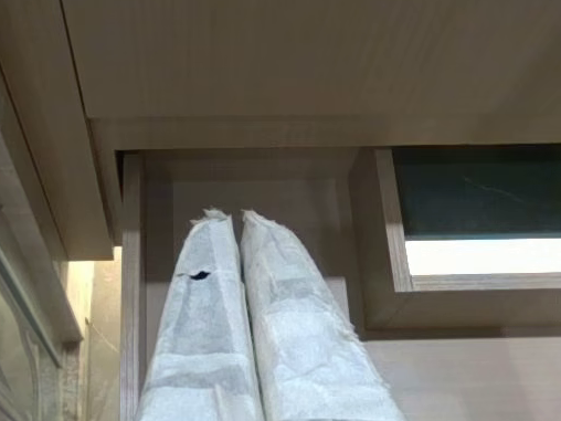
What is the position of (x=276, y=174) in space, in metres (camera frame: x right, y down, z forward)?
(-0.009, -0.040, 0.837)

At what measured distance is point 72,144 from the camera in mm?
610

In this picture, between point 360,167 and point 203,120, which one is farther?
point 360,167

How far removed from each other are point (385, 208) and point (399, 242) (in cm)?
3.7

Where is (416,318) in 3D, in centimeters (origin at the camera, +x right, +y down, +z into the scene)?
(14.1, 11.8, 77.6)

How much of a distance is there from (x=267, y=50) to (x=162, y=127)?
0.128 metres

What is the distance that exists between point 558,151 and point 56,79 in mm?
655

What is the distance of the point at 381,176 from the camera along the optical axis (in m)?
0.728

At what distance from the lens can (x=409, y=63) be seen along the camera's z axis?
1.888 feet

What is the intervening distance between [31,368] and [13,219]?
19.4cm

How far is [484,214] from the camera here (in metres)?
0.897

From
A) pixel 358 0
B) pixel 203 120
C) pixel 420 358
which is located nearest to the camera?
pixel 358 0

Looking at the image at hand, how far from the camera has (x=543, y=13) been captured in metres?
0.547

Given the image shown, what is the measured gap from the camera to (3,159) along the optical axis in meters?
0.538

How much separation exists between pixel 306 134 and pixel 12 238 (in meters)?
0.287

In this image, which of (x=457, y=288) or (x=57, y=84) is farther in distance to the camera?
(x=457, y=288)

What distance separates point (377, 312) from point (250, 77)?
0.307 m

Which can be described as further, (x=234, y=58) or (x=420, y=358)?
(x=420, y=358)

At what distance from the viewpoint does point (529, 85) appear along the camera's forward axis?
2.041 ft

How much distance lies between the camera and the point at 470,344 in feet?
2.647

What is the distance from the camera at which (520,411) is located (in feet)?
2.563

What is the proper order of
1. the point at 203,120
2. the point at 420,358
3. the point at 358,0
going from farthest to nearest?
the point at 420,358 → the point at 203,120 → the point at 358,0

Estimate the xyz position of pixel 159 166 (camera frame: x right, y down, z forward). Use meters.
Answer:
(-0.138, -0.048, 0.786)
